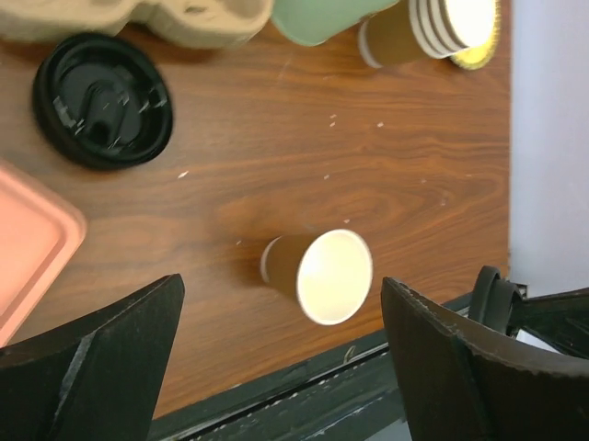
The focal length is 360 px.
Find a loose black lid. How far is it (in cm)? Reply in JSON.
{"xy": [101, 99], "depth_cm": 25.1}
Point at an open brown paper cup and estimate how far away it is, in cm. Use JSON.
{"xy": [317, 276], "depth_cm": 33.7}
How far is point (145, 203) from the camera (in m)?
0.320
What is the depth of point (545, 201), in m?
0.717
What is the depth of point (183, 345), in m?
0.348
